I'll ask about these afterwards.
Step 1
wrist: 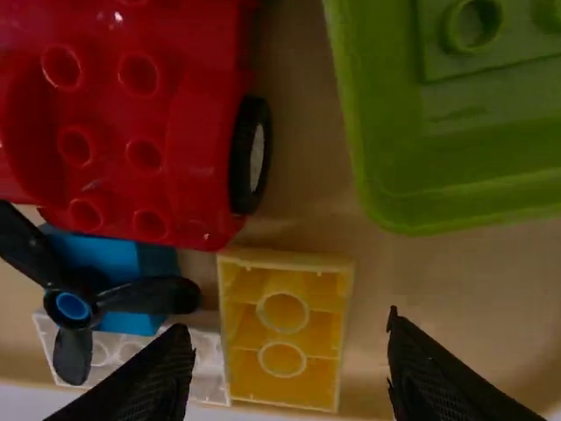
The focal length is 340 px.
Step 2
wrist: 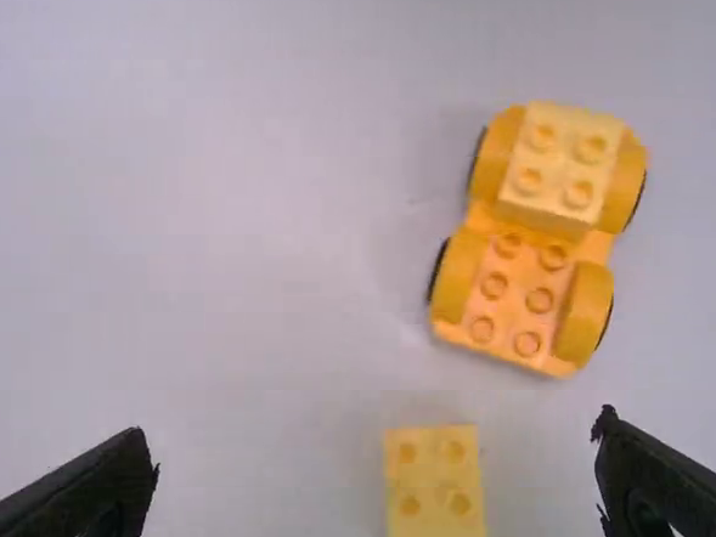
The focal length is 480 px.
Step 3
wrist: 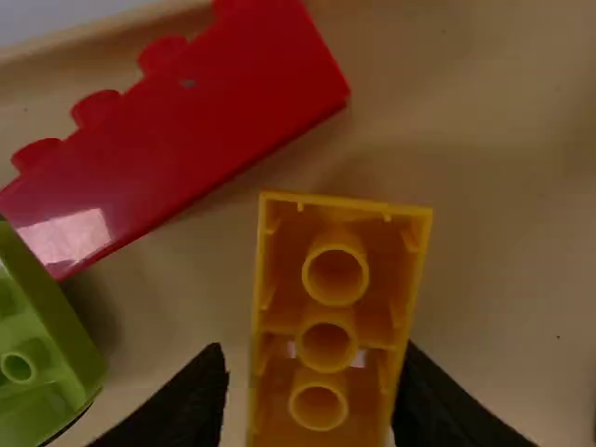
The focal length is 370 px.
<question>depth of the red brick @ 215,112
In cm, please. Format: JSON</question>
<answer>{"estimate_cm": 6.2}</answer>
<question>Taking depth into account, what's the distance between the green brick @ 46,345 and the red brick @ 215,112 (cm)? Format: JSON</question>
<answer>{"estimate_cm": 7.4}</answer>
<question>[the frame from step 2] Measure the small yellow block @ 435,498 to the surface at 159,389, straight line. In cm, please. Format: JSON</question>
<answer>{"estimate_cm": 12.3}</answer>
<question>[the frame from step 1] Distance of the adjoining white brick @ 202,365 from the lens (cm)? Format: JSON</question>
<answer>{"estimate_cm": 11.2}</answer>
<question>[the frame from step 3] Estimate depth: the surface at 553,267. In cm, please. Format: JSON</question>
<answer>{"estimate_cm": 9.0}</answer>
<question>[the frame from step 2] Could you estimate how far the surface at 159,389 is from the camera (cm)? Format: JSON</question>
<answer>{"estimate_cm": 20.2}</answer>
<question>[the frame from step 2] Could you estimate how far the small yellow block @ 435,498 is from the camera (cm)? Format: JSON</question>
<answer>{"estimate_cm": 15.0}</answer>
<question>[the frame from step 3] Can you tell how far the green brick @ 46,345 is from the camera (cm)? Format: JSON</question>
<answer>{"estimate_cm": 8.9}</answer>
